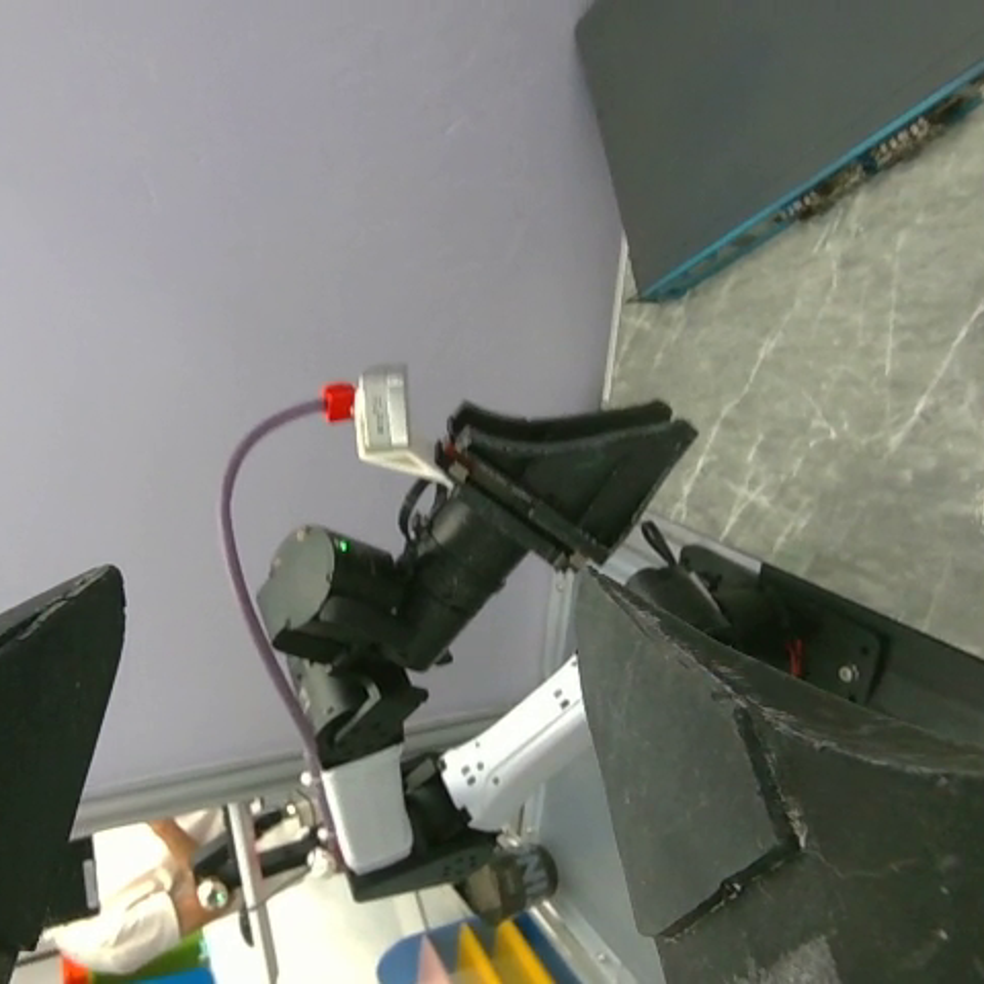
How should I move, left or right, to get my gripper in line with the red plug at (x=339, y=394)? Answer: left
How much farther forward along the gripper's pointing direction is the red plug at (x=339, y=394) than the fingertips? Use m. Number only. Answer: 0.250
